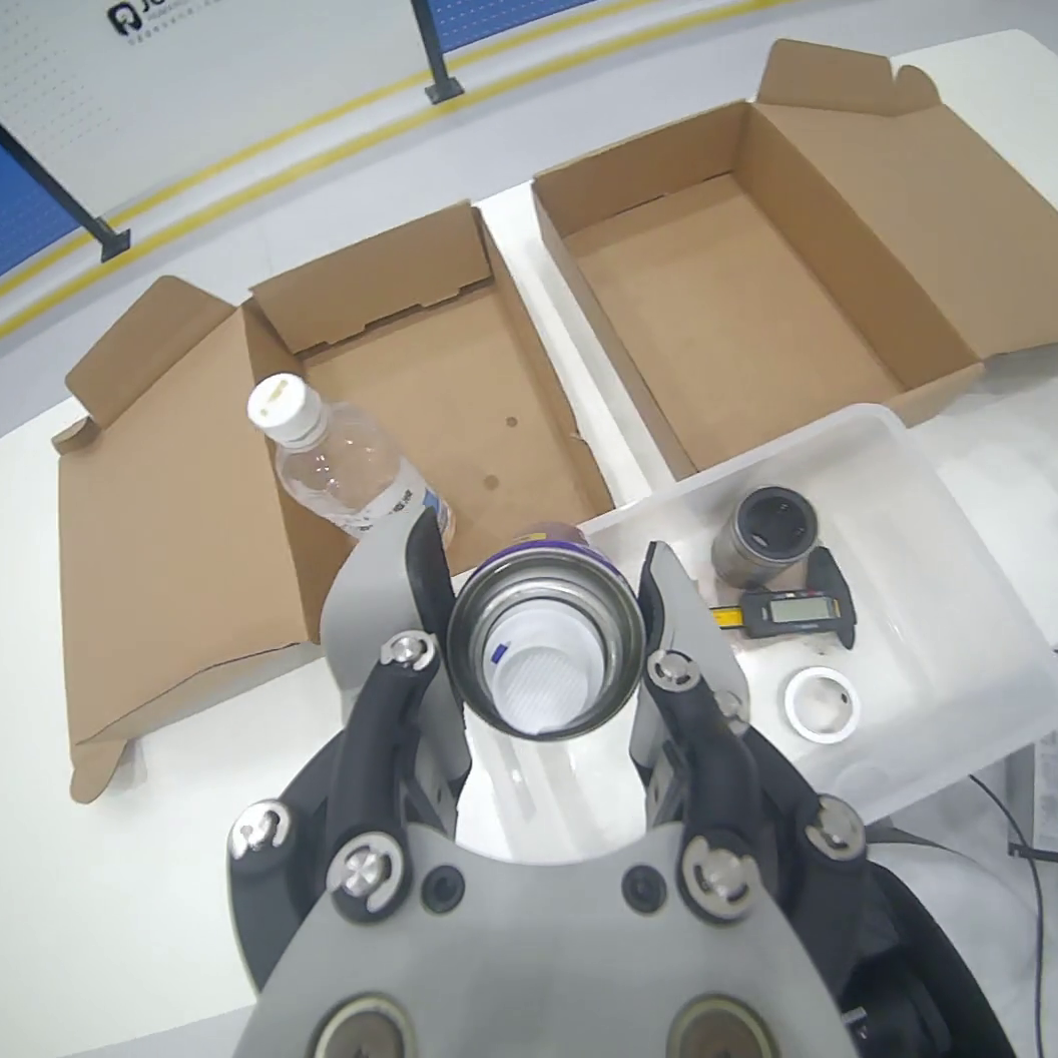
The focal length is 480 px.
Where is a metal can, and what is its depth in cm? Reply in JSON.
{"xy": [543, 641], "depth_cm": 10.3}
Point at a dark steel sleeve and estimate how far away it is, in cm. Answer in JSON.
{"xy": [763, 536], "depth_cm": 30.8}
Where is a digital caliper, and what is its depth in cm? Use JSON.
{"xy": [794, 612], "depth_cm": 32.4}
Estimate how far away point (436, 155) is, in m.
1.69
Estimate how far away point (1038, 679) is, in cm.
23.3
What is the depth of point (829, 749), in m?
0.31
